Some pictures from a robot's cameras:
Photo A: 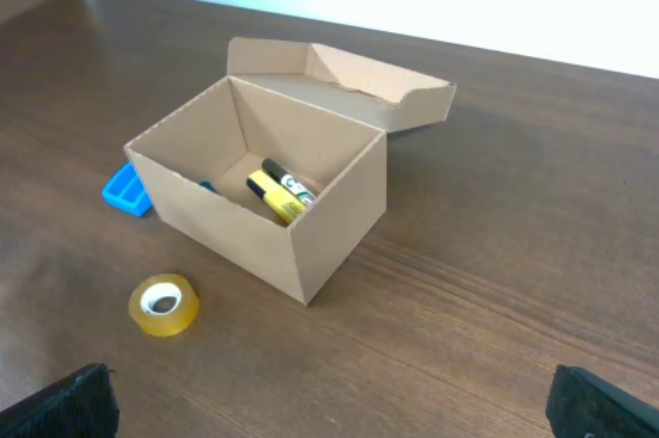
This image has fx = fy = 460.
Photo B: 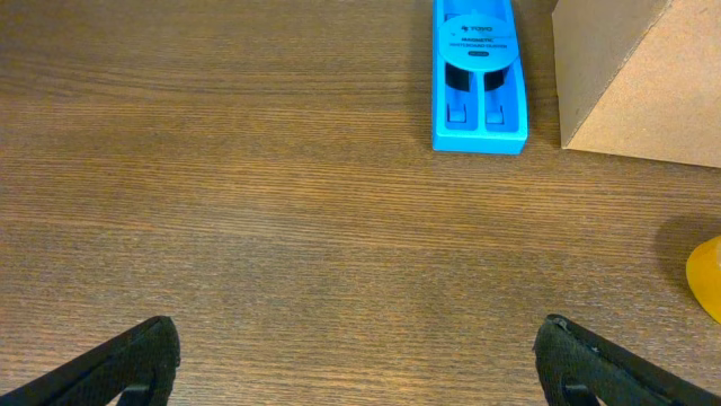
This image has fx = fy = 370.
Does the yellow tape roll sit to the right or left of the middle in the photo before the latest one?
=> Left.
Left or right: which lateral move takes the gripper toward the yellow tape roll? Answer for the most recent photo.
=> Right.
